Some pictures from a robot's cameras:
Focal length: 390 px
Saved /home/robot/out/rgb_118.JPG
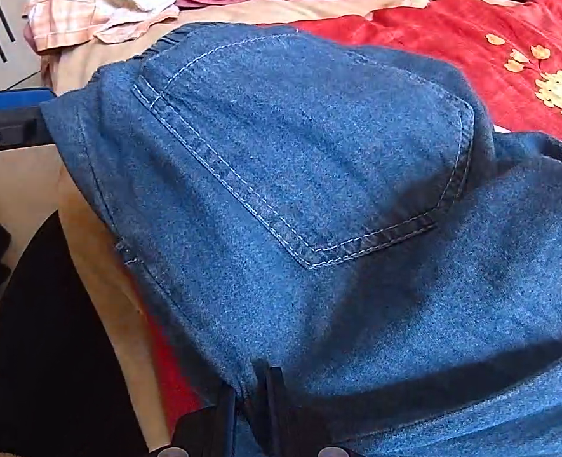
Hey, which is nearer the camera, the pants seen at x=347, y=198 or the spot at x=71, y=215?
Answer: The pants seen at x=347, y=198.
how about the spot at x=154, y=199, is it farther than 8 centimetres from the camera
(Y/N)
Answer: Y
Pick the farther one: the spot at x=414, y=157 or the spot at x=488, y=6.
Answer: Farther: the spot at x=488, y=6
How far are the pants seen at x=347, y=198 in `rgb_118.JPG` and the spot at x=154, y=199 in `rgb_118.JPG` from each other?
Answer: 6.5 centimetres
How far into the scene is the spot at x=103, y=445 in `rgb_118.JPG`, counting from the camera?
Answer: Approximately 13.4 centimetres.
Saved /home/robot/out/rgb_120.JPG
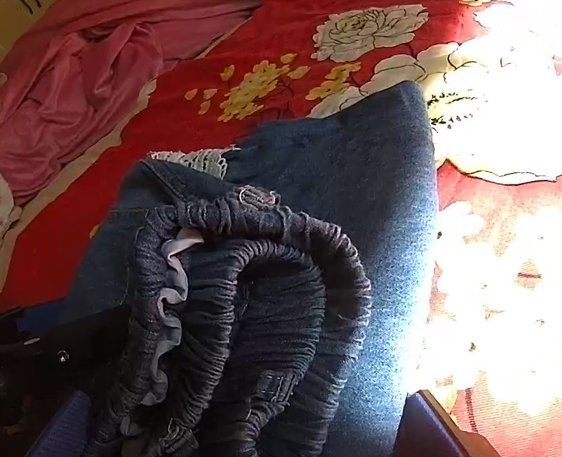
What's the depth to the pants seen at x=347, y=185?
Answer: The pants seen at x=347, y=185 sits about 15.1 centimetres away.
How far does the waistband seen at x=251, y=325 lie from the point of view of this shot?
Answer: Estimated at 10.6 centimetres.
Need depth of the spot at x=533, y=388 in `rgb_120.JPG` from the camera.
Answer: I'd say 9.1 centimetres.
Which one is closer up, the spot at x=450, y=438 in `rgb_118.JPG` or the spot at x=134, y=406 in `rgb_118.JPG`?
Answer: Going with the spot at x=450, y=438 in `rgb_118.JPG`.
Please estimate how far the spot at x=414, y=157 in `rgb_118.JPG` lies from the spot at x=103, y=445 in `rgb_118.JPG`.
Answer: My estimate is 16.8 centimetres.
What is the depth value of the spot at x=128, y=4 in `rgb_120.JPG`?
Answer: Somewhere near 59.8 centimetres.
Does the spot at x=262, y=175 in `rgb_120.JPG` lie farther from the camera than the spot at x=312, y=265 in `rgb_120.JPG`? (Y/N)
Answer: Y
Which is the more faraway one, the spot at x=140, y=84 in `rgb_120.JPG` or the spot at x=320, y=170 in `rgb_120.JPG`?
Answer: The farther one is the spot at x=140, y=84 in `rgb_120.JPG`.
